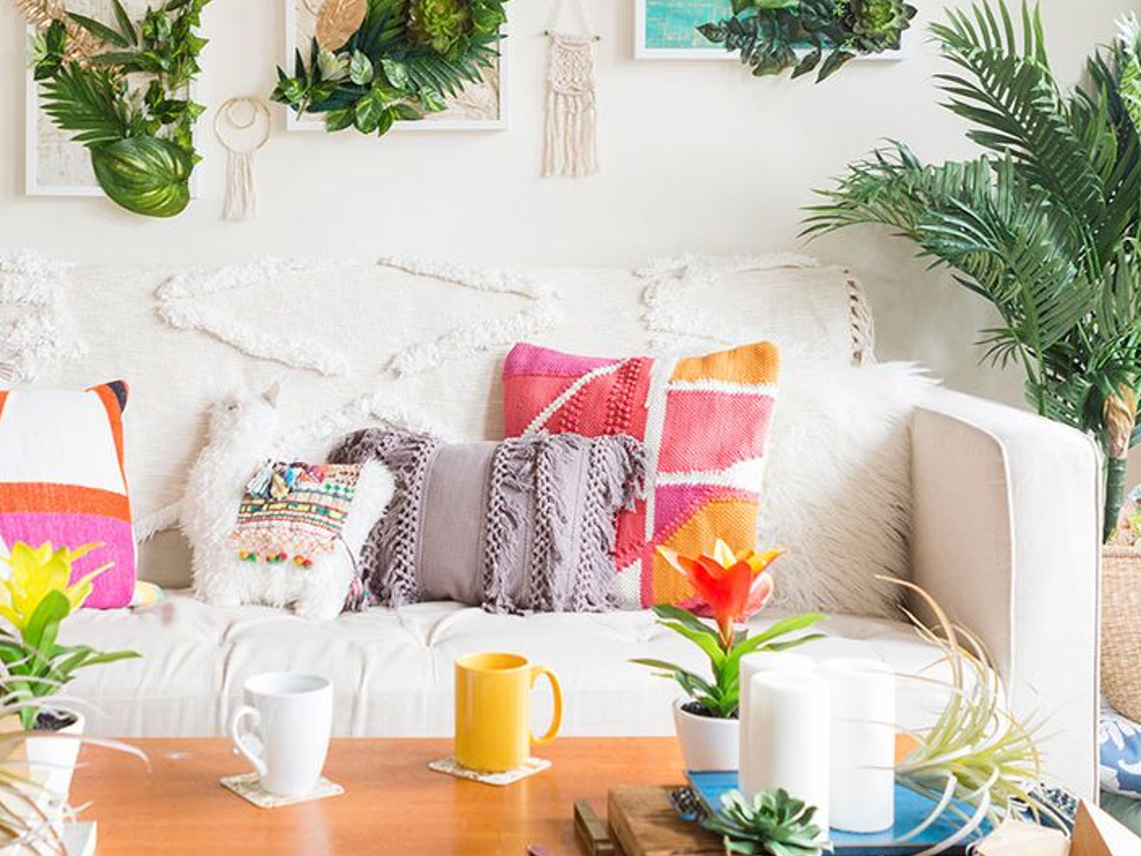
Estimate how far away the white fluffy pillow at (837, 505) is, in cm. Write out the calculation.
Endpoints: (871, 362), (829, 617)
Physical size ≈ 39.3 cm
Size in pixels = √((871 − 829)² + (617 − 362)²) = 258 px
Focal length ≈ 1570 px
Distance = focal length × physical size ÷ size in pixels = 1570 × 39.3 ÷ 258 = 239.2 cm
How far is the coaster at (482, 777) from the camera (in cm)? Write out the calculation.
Endpoints: (429, 769), (548, 770)
Physical size ≈ 11.4 cm
Size in pixels = √((548 − 429)² + (770 − 769)²) = 119 px
Distance = focal length × physical size ÷ size in pixels = 1570 × 11.4 ÷ 119 = 150.4 cm
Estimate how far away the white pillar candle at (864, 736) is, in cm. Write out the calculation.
Endpoints: (860, 660), (863, 834)
Physical size ≈ 13.5 cm
Size in pixels = √((863 − 860)² + (834 − 660)²) = 174 px
Distance = focal length × physical size ÷ size in pixels = 1570 × 13.5 ÷ 174 = 121.8 cm
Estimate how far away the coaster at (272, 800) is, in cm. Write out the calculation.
Endpoints: (222, 785), (343, 790)
Physical size ≈ 11.1 cm
Size in pixels = √((343 − 222)² + (790 − 785)²) = 121 px
Distance = focal length × physical size ÷ size in pixels = 1570 × 11.1 ÷ 121 = 144.0 cm
